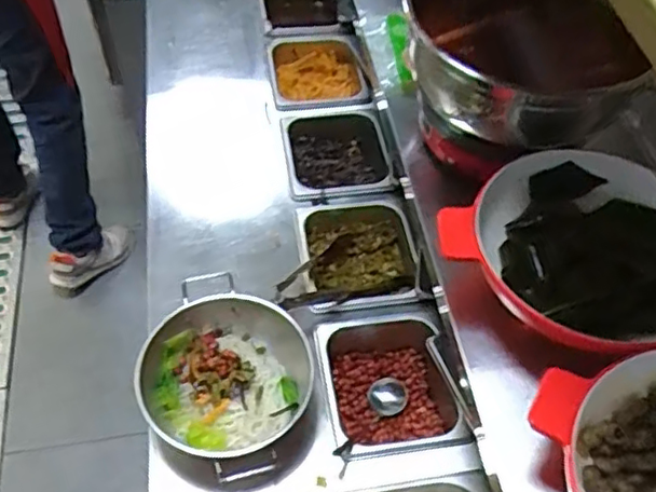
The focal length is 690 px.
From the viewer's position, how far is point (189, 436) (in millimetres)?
730

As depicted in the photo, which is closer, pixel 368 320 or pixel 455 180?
pixel 455 180

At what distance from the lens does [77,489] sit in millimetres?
1424

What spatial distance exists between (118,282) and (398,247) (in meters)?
0.973

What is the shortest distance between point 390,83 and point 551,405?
463 mm

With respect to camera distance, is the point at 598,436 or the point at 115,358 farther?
the point at 115,358

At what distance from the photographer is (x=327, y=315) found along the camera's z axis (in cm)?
86.2

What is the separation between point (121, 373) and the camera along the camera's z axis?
1538mm

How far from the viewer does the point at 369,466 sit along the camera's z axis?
29.53 inches

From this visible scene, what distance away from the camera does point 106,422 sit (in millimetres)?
1487

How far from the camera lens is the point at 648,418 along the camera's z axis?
1.754 feet

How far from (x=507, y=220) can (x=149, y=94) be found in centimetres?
69.3

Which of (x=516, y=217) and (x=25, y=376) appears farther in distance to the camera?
(x=25, y=376)

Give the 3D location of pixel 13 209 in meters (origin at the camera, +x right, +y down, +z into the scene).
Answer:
(-0.837, -0.096, 1.825)

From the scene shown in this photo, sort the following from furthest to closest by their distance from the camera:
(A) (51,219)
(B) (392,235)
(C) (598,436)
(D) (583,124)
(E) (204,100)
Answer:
1. (A) (51,219)
2. (E) (204,100)
3. (B) (392,235)
4. (D) (583,124)
5. (C) (598,436)

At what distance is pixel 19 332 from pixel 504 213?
4.466 feet

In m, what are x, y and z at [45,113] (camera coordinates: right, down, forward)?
(-0.631, -0.296, 1.533)

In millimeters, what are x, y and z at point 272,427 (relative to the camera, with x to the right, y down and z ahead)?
(-60, 195, 735)

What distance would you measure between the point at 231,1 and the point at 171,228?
0.546 meters

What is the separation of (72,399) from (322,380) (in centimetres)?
93.9

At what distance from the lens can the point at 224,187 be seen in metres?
1.417

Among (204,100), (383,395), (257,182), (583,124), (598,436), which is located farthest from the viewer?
(257,182)

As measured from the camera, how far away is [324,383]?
0.795 metres
